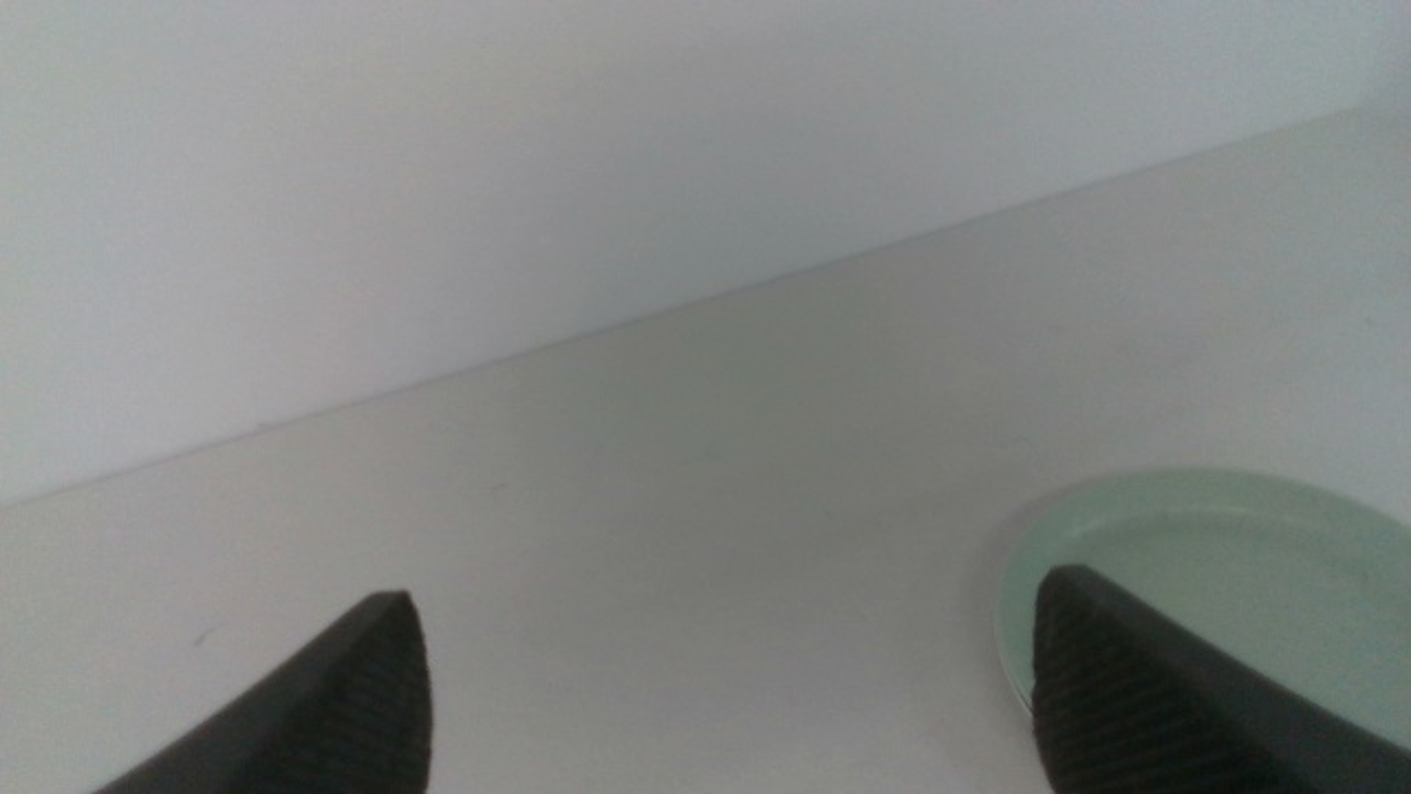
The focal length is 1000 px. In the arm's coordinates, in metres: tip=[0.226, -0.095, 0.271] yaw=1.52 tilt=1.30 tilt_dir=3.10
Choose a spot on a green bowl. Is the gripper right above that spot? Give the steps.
Green bowl: pixel (1257, 550)
Spot straight below the gripper: below the image
Gap right in the image ≈ 0.230 m
Gap up in the image ≈ 0.239 m
Image right, in the arm's axes = (cos(yaw), sin(yaw)) = (cos(1.52), sin(1.52)) = (0.051, 0.999)
Image up, in the arm's axes = (-sin(yaw), cos(yaw)) = (-0.999, 0.051)
Move = gap right · image right + gap up · image up = 0.230 · (0.051, 0.999) + 0.239 · (-0.999, 0.051) = (-0.227, 0.242) m
Goal = tip + move = (0.226, -0.095) + (-0.227, 0.242) = (-0.001, 0.147) m
Distance to move = √((-0.227)² + 0.242²) = 0.332 m
Lined up (within 0.02 m)? 0.332 ≥ 0.02, so no
